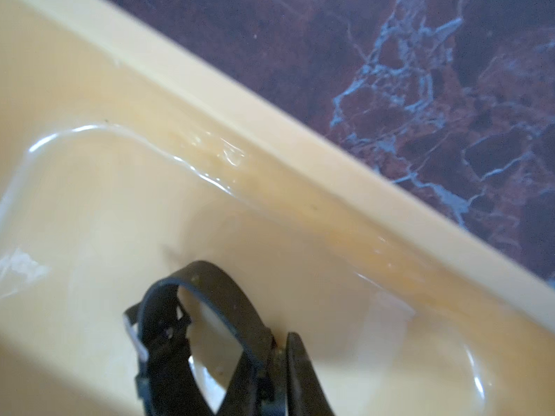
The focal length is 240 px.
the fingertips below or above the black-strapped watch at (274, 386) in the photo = above
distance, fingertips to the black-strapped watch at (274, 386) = 0.020 metres
